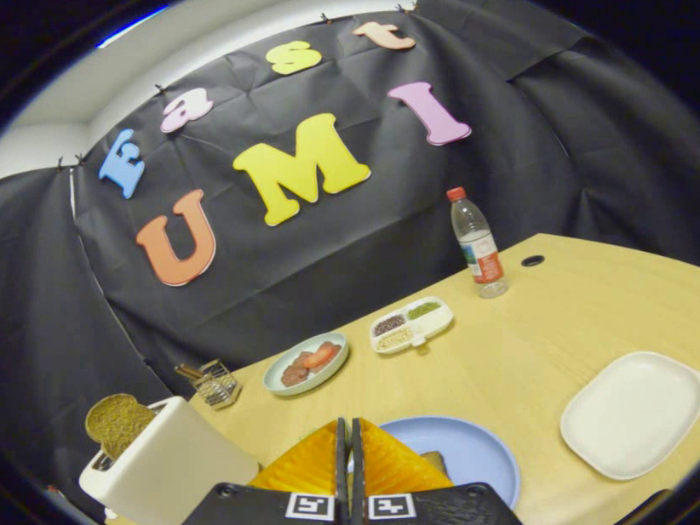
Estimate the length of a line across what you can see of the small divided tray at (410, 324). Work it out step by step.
Physical span ≈ 16.9 cm
Edge pixels: (371, 345), (449, 308)
Apparent span = √((449 - 371)² + (345 - 308)²) = 86 px
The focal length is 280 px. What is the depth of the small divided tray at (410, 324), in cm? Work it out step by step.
Distance = focal length × physical span / apparent span = 280 × 16.9 / 86 = 55.0 cm
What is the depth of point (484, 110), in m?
0.625
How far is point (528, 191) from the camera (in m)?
0.717
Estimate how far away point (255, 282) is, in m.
0.796
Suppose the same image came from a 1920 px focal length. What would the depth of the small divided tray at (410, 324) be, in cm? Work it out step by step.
Distance = focal length × physical span / apparent span = 1920 × 16.9 / 86 = 377.3 cm
